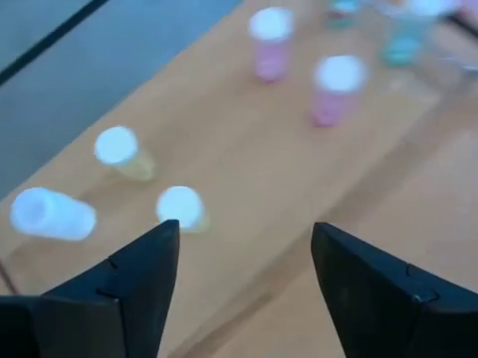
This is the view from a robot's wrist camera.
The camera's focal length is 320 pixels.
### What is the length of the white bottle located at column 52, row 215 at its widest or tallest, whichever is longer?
66mm

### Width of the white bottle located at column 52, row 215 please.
32mm

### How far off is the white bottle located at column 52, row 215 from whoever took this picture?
216mm

